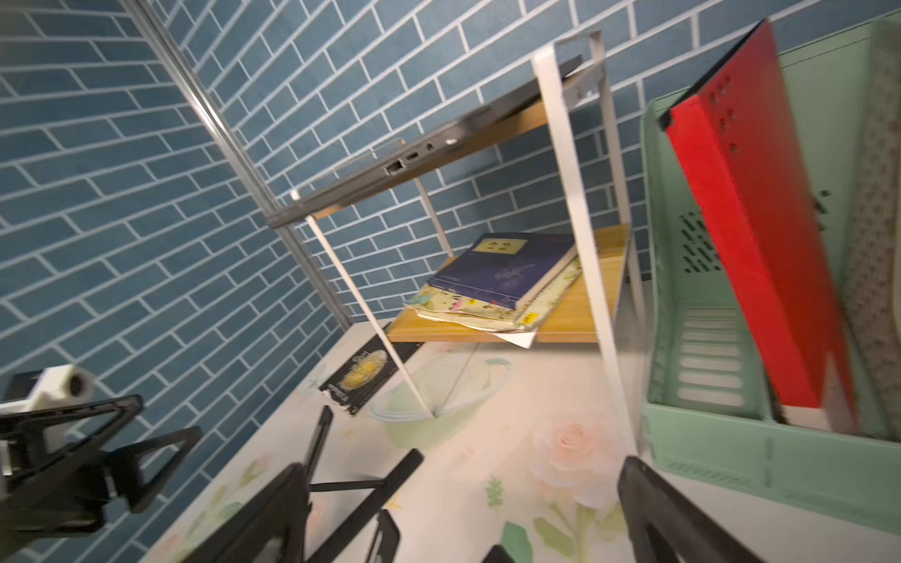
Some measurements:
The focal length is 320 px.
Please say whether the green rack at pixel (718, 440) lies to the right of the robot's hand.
yes

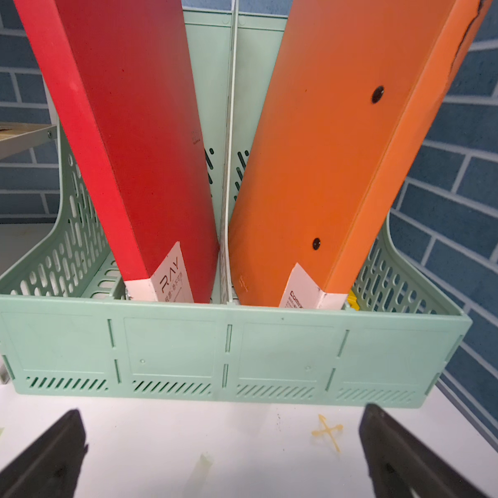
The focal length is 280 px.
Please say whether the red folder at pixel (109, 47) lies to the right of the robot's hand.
no

